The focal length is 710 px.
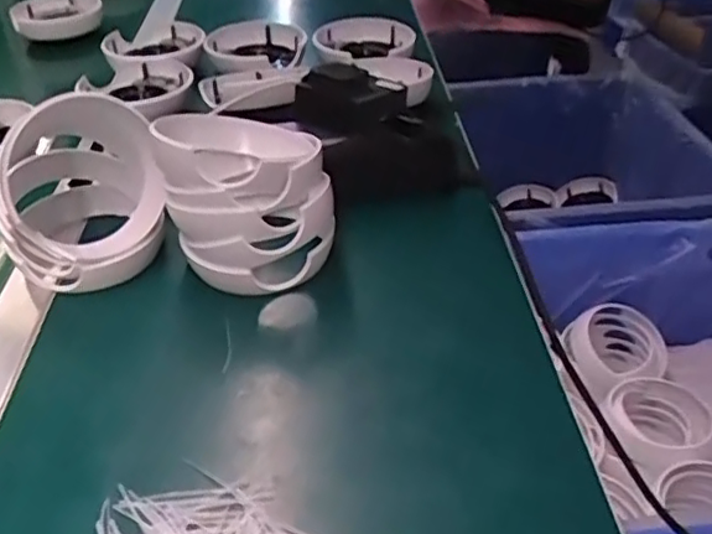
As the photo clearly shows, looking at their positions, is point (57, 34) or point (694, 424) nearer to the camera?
point (694, 424)

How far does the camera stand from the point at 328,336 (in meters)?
0.495

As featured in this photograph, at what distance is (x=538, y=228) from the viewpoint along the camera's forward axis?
88.4cm

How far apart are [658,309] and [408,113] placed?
1.677 ft

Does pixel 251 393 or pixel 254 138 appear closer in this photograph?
pixel 251 393

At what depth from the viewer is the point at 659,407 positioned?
83.8cm

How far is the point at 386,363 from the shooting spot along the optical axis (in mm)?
459

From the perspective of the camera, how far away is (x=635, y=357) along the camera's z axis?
3.135 feet

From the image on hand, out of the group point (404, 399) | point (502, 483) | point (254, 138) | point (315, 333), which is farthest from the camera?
point (254, 138)

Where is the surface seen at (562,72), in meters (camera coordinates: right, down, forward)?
(0.380, -0.358, 1.298)

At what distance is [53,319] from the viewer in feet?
1.671

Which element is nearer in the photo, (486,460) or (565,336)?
(486,460)

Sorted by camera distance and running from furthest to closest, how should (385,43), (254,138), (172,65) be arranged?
1. (385,43)
2. (172,65)
3. (254,138)

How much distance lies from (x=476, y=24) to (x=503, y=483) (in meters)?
1.242

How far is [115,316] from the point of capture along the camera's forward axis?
50.9cm

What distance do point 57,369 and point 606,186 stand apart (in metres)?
1.097

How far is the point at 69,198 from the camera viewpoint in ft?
1.951

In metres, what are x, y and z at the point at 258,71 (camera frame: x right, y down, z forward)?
(-0.110, -0.220, 0.790)

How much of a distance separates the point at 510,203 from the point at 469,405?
1.000 metres

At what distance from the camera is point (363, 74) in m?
0.628

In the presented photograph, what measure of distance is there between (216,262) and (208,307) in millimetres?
35

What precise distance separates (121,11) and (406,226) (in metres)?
0.815

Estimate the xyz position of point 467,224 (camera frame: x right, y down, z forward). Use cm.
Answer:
(9.1, -3.5, 58.2)
